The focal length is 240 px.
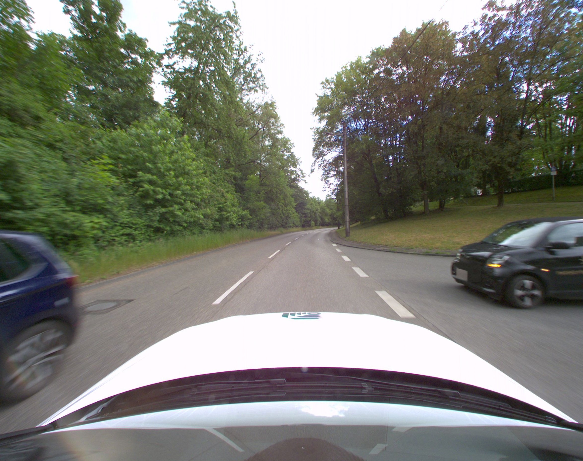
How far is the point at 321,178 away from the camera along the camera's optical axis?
87.3ft

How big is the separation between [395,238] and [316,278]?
9966mm

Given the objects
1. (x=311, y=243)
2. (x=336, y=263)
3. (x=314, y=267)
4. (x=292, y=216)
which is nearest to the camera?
(x=314, y=267)

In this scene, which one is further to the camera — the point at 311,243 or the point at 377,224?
the point at 377,224

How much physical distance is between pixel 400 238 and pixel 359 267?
7.26 meters

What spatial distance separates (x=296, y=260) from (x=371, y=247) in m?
5.81

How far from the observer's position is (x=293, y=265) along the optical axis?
348 inches

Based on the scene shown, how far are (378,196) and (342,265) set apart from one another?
2107 cm

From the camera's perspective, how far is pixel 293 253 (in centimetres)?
1247

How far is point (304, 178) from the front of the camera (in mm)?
62893

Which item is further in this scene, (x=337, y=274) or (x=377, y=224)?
(x=377, y=224)

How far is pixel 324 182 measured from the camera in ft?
90.6

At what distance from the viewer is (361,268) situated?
322 inches

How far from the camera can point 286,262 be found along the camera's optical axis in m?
9.47

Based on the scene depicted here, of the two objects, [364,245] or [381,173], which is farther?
[381,173]

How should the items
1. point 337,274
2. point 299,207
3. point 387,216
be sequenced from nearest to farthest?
point 337,274 < point 387,216 < point 299,207

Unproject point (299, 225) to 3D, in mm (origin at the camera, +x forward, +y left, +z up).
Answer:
(57620, -1865, 1276)

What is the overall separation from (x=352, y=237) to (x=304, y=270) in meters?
12.8

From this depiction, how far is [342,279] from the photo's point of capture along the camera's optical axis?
21.5 ft

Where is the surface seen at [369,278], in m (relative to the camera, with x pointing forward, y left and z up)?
(6.58, -2.13, -1.29)

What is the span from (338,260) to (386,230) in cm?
1033

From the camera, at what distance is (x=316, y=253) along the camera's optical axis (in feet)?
40.7

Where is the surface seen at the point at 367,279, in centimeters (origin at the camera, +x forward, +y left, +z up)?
(649, -205, -130)
